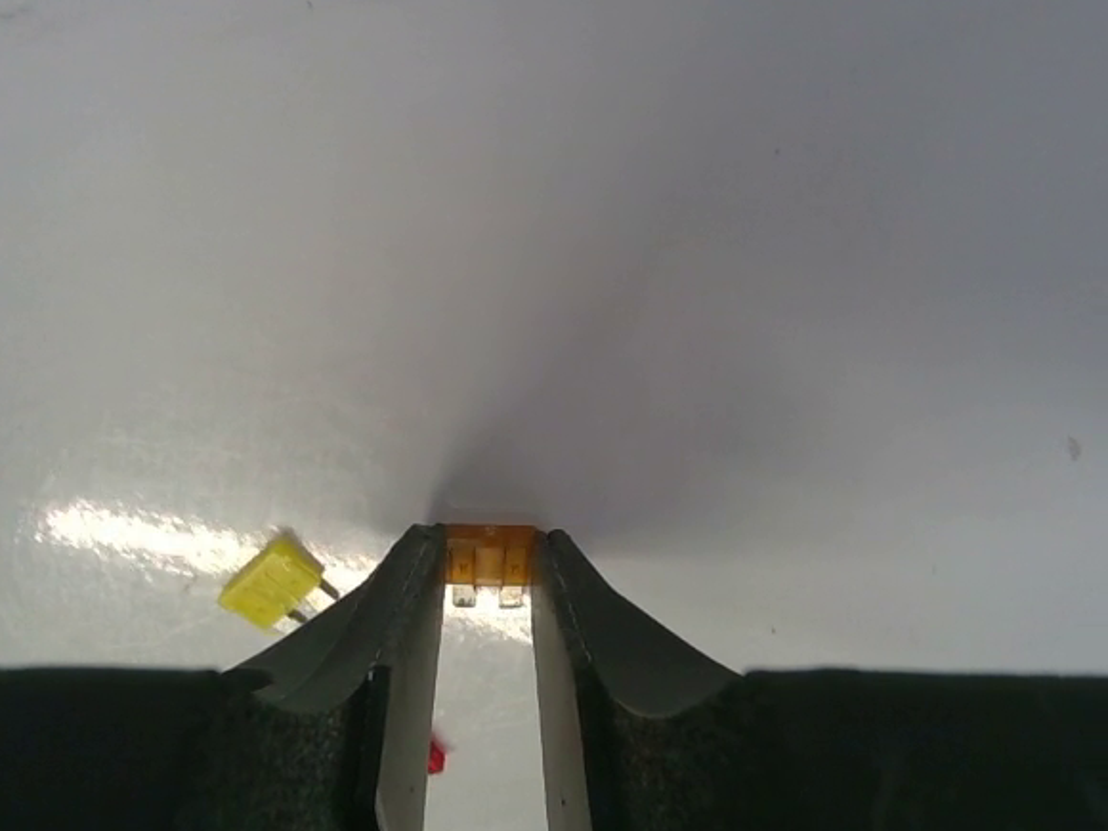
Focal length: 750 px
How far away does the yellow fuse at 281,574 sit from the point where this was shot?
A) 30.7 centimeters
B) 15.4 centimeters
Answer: B
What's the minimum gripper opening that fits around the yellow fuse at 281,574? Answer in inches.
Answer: 0.5 inches.
